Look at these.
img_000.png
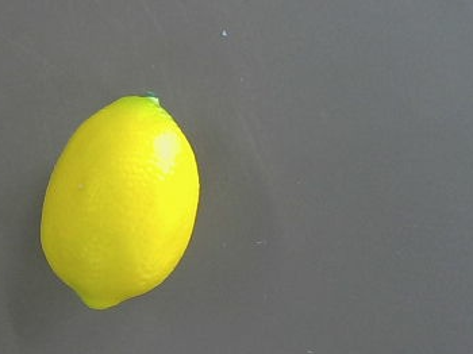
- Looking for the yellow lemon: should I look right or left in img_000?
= left
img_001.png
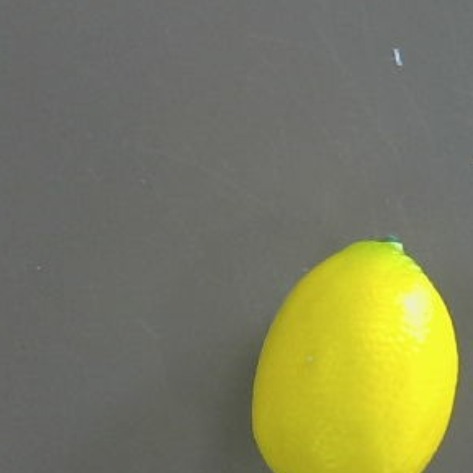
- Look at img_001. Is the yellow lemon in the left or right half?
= right
